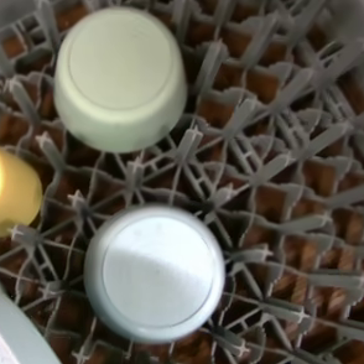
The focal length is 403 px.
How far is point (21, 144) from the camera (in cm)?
37.6
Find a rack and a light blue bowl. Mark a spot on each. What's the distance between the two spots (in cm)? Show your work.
Rack: at (329, 186), depth ≈ 37.3 cm
Light blue bowl: at (155, 273), depth ≈ 28.9 cm
Difference in the image plane ≈ 18.2 cm
Depth difference = 37.3 - 28.9 = 8.4 cm
Total distance = √(difference in the image plane² + depth difference²) = √(18.2² + 8.4²) = 20.0 cm
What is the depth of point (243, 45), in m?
0.385
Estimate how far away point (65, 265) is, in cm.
36.7
